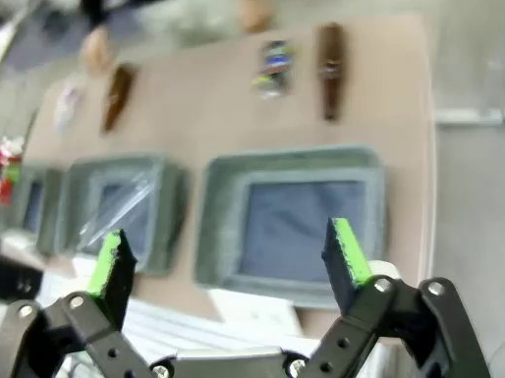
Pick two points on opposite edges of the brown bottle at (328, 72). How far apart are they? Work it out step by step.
Real size: about 4.8 cm
Edge pixels: (317, 72), (344, 72)
Size in pixels = 344 - 317 = 27 px
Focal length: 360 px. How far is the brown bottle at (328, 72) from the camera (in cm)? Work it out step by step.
Distance from the camera = focal length * real size / size in pixels = 360 * 4.8 / 27 = 64.0 cm
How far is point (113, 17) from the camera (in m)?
2.927
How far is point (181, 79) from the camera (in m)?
0.846
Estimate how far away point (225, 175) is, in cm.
62.0
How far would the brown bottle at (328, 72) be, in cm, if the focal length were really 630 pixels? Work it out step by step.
Distance from the camera = focal length * real size / size in pixels = 630 * 4.8 / 27 = 112.0 cm
